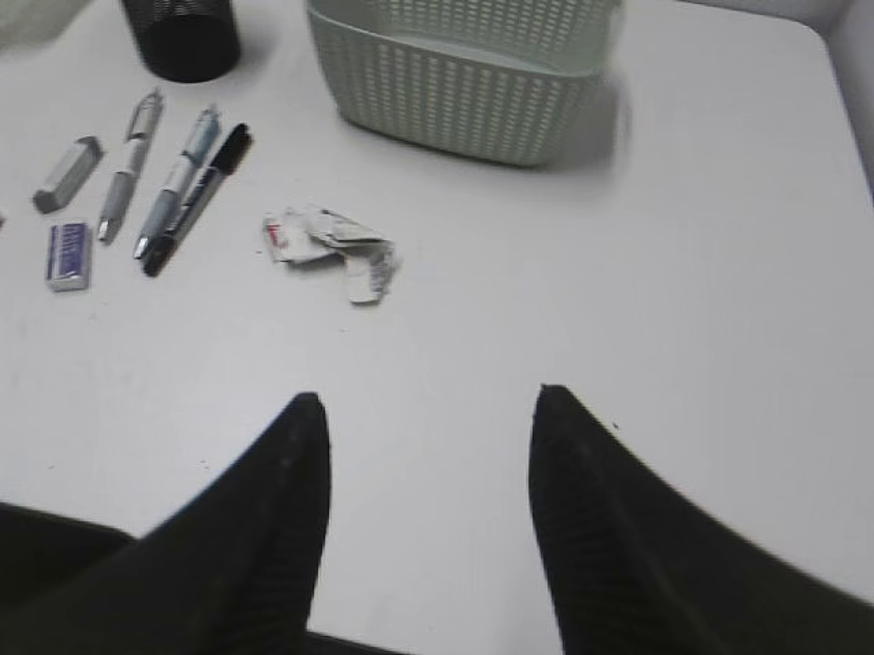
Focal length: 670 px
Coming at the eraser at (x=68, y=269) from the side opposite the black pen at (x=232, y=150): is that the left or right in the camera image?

Left

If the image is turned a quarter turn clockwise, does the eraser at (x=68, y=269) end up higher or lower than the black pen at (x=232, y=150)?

Higher

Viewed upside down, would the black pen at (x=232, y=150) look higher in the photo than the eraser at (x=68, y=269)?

No

